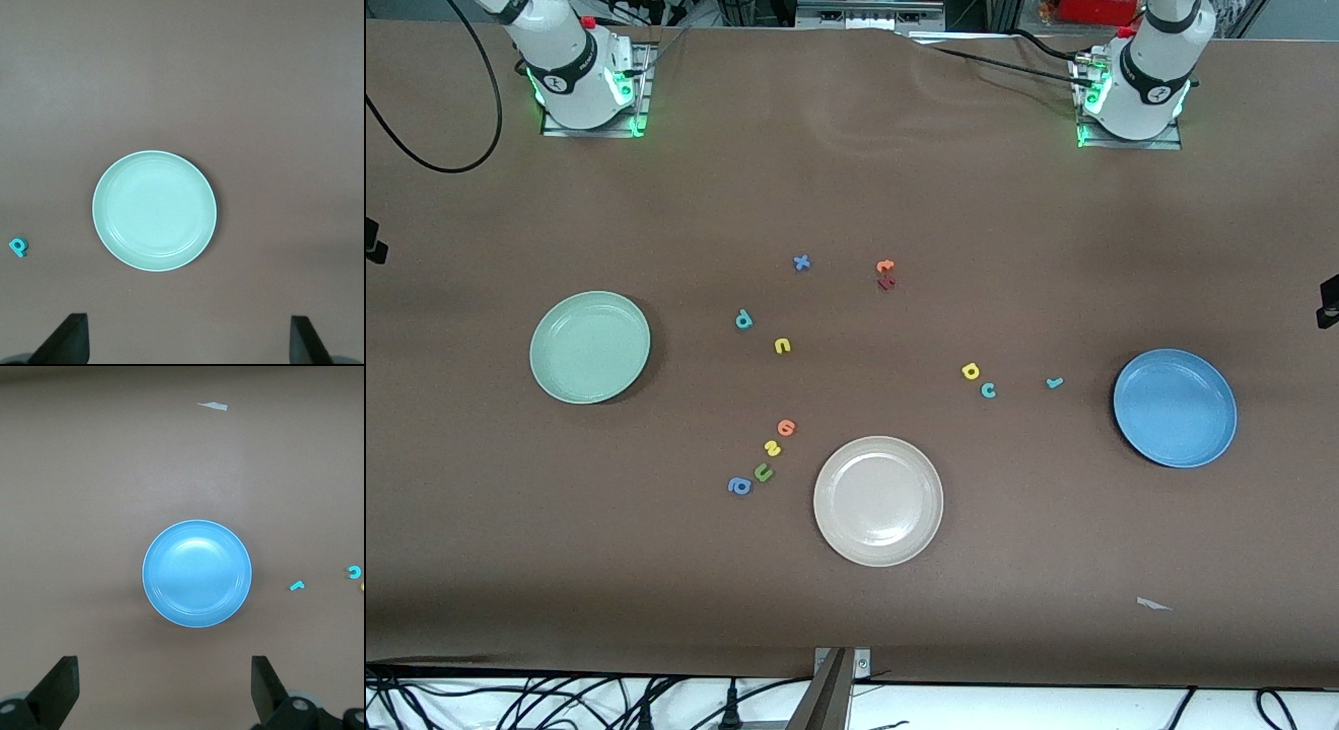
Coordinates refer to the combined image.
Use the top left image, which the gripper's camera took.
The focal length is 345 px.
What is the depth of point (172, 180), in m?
0.553
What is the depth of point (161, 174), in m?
0.551
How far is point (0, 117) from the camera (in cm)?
54.8
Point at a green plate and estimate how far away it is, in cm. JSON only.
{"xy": [154, 210], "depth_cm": 56.4}
